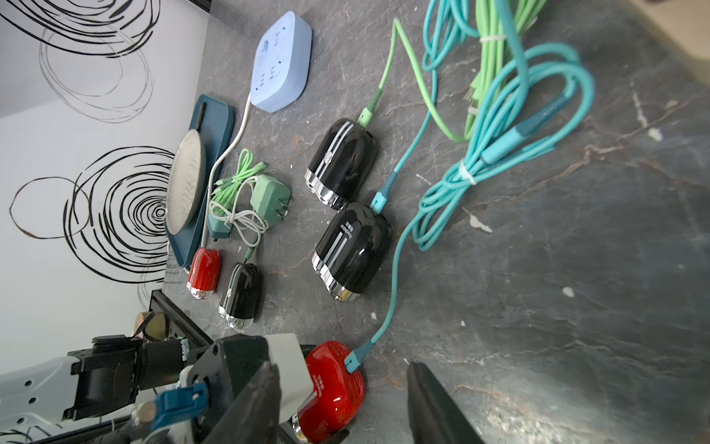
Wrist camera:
Give me the range from the camera to the point at (345, 19). Report lengths in mm. Roughly is fine. Digits only.
303
Of the point at (43, 283) and the point at (507, 69), which one is farther from the camera?
point at (43, 283)
Of the point at (355, 86) and the point at (666, 119), which sits deeper in the scene?
point at (355, 86)
does the point at (576, 435) exceed 300 millimetres in distance from the camera
no
What's the depth to the point at (20, 24)? Report lengths in mm. Roughly is fine. Digits only.
501
distance the point at (43, 283) and the point at (576, 435)
Report lengths in mm. Roughly is fine. Digits only.
846
